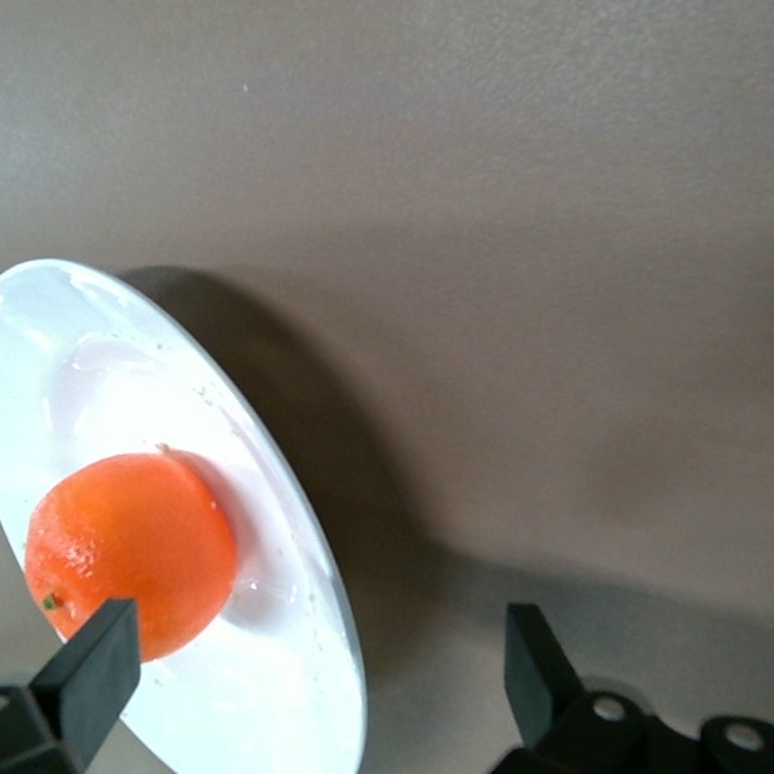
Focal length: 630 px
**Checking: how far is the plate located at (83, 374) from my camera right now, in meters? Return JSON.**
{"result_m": 0.255}

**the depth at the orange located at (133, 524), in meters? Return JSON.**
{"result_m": 0.205}

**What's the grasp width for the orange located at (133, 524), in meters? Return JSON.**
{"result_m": 0.067}

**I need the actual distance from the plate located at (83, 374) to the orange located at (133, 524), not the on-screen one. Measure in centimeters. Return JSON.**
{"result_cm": 8.1}

